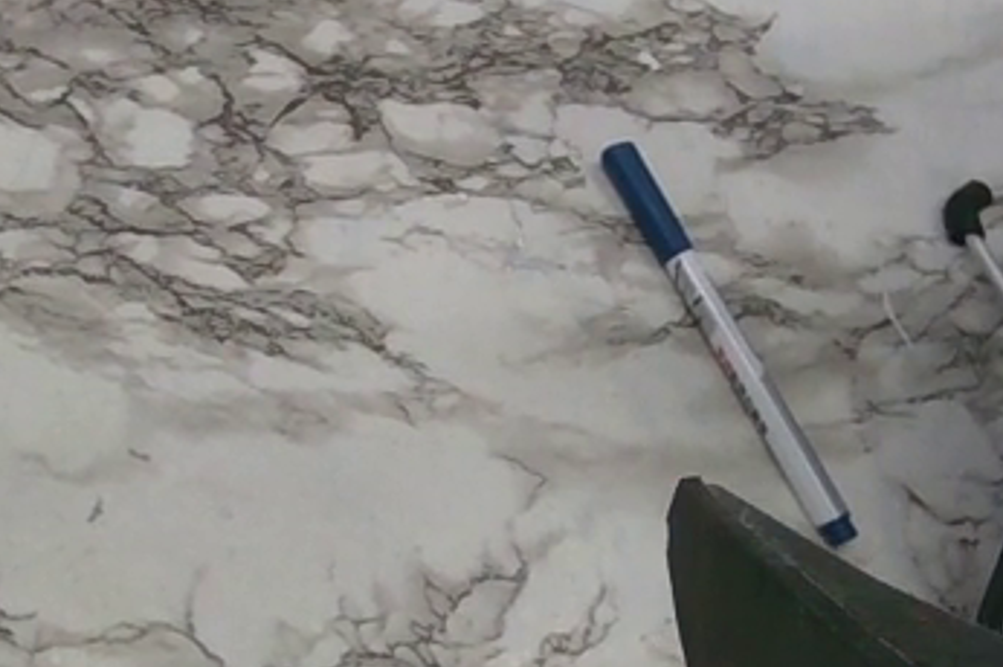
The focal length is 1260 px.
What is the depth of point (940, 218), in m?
0.430
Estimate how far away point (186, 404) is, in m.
0.353
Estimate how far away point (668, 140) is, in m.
0.419
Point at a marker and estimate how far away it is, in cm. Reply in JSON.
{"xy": [795, 459], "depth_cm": 37.3}
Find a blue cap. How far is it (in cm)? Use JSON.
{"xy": [624, 163], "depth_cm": 40.3}
